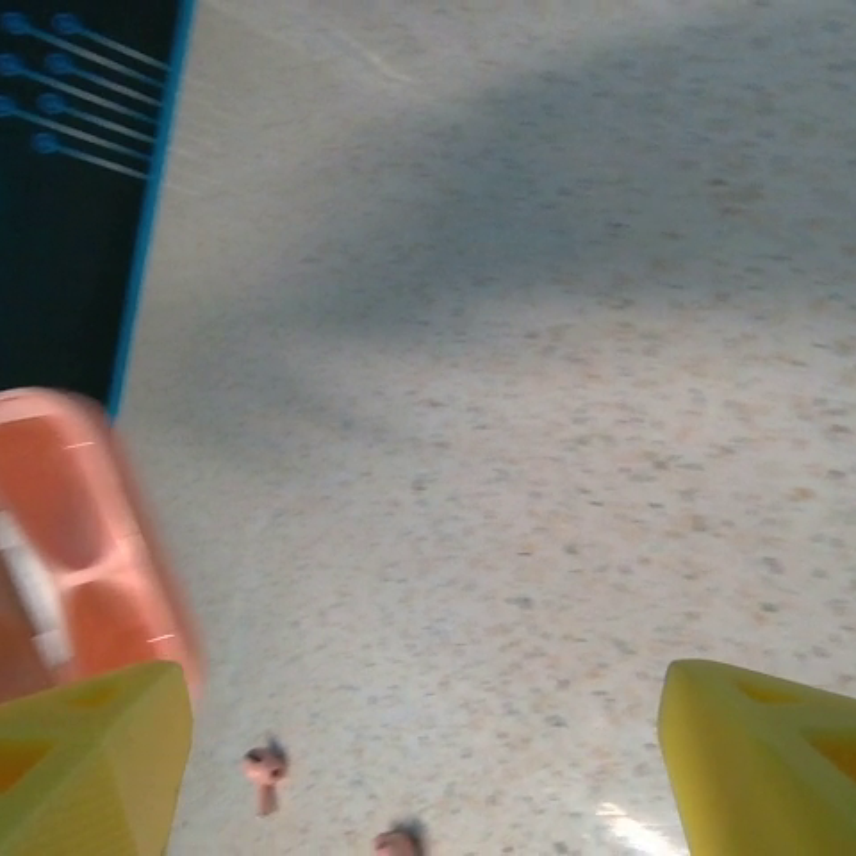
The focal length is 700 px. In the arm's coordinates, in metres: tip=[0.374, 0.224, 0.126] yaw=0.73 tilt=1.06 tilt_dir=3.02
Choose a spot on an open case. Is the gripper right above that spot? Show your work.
Open case: at (18, 544)
Spot straight below the gripper: (801, 656)
Error right in the image ≈ -0.043 m
Error up in the image ≈ 0.021 m
Image right, in the arm's axes = (cos(yaw), sin(yaw)) = (cos(0.73), sin(0.73)) = (0.745, 0.667)
Image up, in the arm's axes = (-sin(yaw), cos(yaw)) = (-0.667, 0.745)
Move = error right × image right + error up × image up = -0.043 × (0.745, 0.667) + 0.021 × (-0.667, 0.745) = (-0.046, -0.013) m
New position = tip + move = (0.374, 0.224) + (-0.046, -0.013) = (0.328, 0.211) m
Distance to move = √((-0.046)² + (-0.013)²) = 0.048 m
Lined up (within 0.02 m)? 0.048 ≥ 0.02, so no
